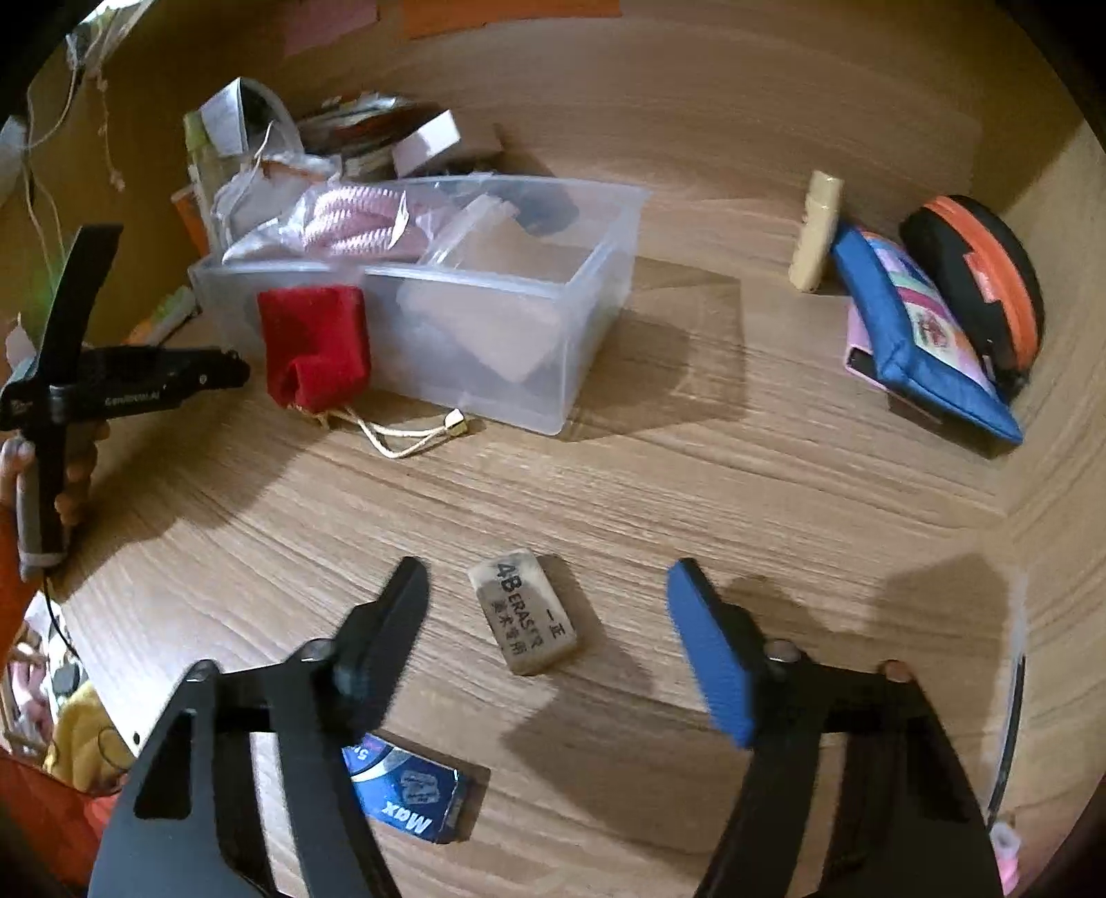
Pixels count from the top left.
Out of the blue pack and the beige stick, which is closer in? Format: JSON
Answer: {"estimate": "blue pack"}
With the gripper opened to 1 cm, will the grey eraser fit between the fingers? Format: JSON
Answer: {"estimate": false}
